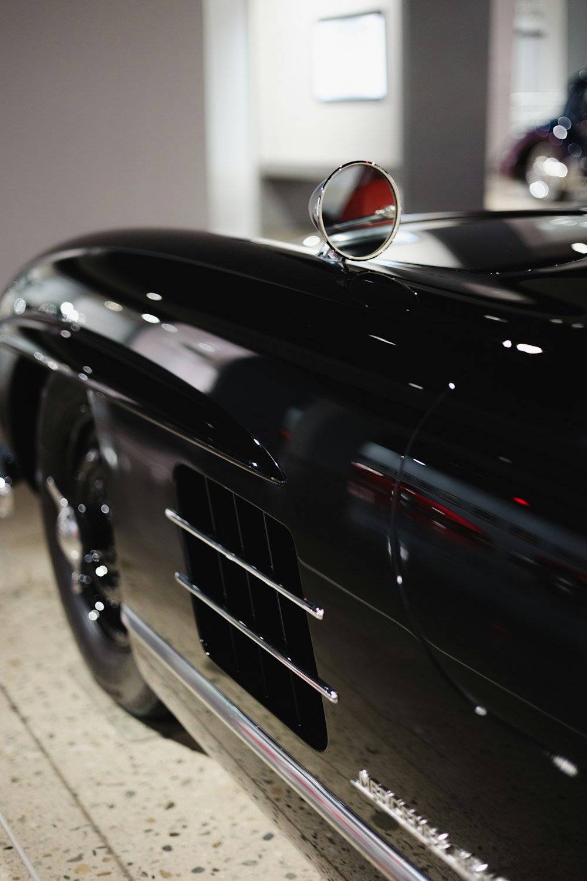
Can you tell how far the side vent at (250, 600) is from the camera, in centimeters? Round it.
About 179 centimeters.
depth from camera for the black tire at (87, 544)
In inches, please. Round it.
About 92 inches.
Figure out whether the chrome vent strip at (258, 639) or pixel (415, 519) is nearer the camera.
Pixel (415, 519).
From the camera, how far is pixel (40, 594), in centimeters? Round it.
About 294 centimeters.
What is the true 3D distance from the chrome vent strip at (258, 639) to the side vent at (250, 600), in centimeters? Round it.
About 6 centimeters.
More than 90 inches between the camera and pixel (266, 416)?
No.
